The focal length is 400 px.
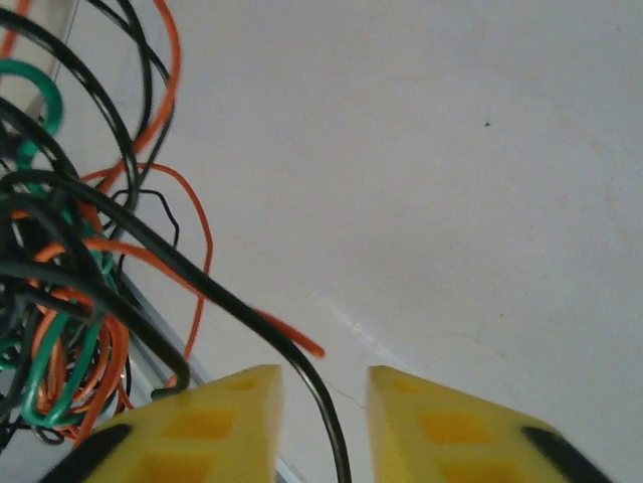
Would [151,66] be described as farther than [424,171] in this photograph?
Yes

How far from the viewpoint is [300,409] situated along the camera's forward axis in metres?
0.261

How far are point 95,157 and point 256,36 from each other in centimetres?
24.5

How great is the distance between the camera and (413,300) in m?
0.222

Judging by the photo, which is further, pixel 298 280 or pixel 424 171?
pixel 298 280

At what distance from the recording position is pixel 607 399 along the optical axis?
0.171 m

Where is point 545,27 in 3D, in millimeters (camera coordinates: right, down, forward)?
(111, -106, 193)

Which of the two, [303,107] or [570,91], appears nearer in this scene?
[570,91]

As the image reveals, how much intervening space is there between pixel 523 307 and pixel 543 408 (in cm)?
4.7

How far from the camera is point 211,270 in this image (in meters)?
0.316

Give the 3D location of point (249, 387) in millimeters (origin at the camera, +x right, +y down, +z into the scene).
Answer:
(-14, 29, 78)

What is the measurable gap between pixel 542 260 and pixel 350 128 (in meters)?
0.135

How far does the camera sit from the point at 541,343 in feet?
0.611

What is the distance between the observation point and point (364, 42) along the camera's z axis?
0.820ft

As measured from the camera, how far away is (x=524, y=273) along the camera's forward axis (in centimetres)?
19.2

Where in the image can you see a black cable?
[315,386]

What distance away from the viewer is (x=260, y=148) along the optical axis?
0.966 feet

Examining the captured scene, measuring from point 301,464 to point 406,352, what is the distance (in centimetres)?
10.9
